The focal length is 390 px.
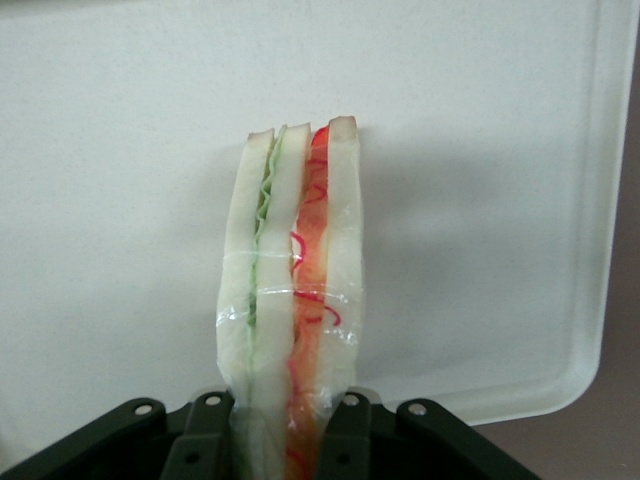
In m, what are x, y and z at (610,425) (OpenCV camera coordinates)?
(0.197, 0.124, 0.265)

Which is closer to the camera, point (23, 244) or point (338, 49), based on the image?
point (338, 49)

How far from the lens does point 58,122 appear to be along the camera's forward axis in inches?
7.33

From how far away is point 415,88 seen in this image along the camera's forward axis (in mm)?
190

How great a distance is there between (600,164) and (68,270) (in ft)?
0.96

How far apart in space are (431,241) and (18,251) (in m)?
0.22

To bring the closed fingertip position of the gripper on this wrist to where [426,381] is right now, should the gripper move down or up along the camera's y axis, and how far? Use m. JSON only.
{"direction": "down", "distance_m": 0.034}

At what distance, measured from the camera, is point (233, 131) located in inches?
7.55

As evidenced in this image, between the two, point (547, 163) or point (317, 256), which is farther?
point (547, 163)

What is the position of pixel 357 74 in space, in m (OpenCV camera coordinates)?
(0.017, -0.082, 0.187)

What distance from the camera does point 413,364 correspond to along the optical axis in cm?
24.1

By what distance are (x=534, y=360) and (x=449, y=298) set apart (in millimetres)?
75

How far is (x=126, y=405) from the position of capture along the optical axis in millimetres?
103

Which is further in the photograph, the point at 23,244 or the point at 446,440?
the point at 23,244

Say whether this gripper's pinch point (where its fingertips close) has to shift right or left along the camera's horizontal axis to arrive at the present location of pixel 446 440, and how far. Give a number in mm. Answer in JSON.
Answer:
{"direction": "right", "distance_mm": 41}

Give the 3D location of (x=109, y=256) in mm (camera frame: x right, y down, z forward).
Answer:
(-115, 6, 209)

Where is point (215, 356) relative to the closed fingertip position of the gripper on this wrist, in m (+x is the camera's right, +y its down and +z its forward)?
(-0.052, 0.014, 0.068)

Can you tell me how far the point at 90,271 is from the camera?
0.692ft

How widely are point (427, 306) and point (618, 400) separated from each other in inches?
6.11

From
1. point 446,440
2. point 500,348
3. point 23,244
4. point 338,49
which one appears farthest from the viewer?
point 500,348

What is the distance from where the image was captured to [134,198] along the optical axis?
0.20m

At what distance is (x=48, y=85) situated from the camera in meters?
0.18

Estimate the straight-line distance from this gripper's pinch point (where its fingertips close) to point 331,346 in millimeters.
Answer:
56

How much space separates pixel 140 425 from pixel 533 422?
260 mm

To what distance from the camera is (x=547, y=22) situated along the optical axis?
0.602 ft

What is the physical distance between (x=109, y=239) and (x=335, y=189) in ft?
0.46

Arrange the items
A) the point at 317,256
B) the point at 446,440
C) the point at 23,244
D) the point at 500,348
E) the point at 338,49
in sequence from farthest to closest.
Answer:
1. the point at 500,348
2. the point at 23,244
3. the point at 338,49
4. the point at 317,256
5. the point at 446,440
